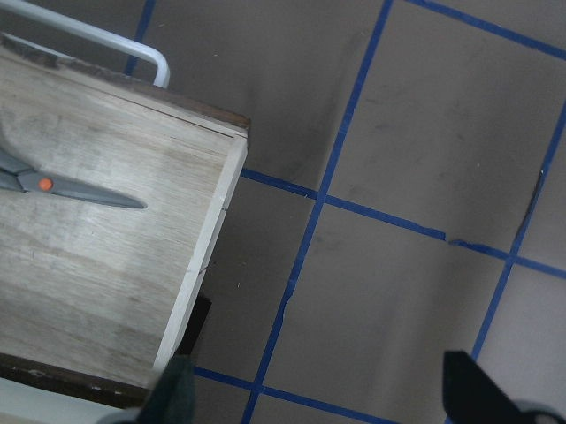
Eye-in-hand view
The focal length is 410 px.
To be level with the scissors at pixel (19,177), the gripper must still advance 18.1 centimeters.
The sideways correction needed to align the end effector with the scissors at pixel (19,177) is 23.2 centimeters to the left.
In the end effector frame, the vertical misalignment between the approach axis and the scissors at pixel (19,177) is 6.9 centimeters up.
